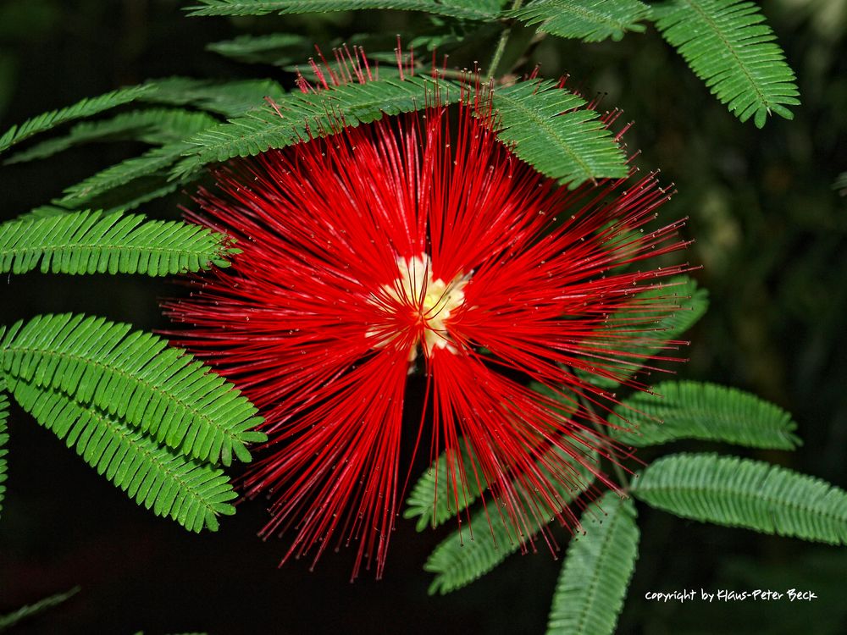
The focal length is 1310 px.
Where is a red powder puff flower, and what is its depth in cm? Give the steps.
Location: (422, 309)
Edge pixels: (180, 343), (676, 271)
Size in pixels = sqrt((676 - 180)^2 + (343 - 271)^2) = 501 px
Physical size: about 6.9 cm
Distance = focal length * physical size / size in pixels = 1310 * 6.9 / 501 = 18.0 cm
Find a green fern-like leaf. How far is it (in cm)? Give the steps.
Location: (308, 118)
Edge pixels: (176, 166), (448, 85)
Size in pixels = sqrt((448 - 176)^2 + (166 - 85)^2) = 284 px
Physical size: about 3.6 cm
Distance = focal length * physical size / size in pixels = 1310 * 3.6 / 284 = 16.6 cm
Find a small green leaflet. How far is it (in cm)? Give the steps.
Location: (704, 417)
Edge pixels: (616, 411), (795, 424)
Size in pixels = sqrt((795 - 616)^2 + (424 - 411)^2) = 179 px
Physical size: about 2.8 cm
Distance = focal length * physical size / size in pixels = 1310 * 2.8 / 179 = 20.5 cm
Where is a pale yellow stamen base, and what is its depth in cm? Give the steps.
Location: (426, 309)
Edge pixels: (418, 256), (430, 354)
Size in pixels = sqrt((430 - 418)^2 + (354 - 256)^2) = 99 px
Physical size: about 1.4 cm
Distance = focal length * physical size / size in pixels = 1310 * 1.4 / 99 = 18.5 cm
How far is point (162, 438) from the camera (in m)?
0.162
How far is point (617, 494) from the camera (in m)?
0.203
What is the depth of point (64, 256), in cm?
17.1
